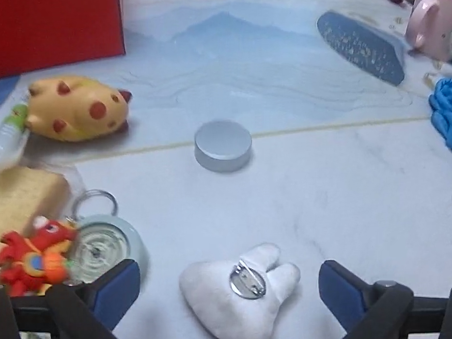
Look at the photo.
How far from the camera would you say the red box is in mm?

About 265 millimetres

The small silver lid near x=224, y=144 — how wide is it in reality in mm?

About 38 millimetres

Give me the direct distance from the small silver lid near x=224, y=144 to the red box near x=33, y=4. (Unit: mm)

About 224 millimetres

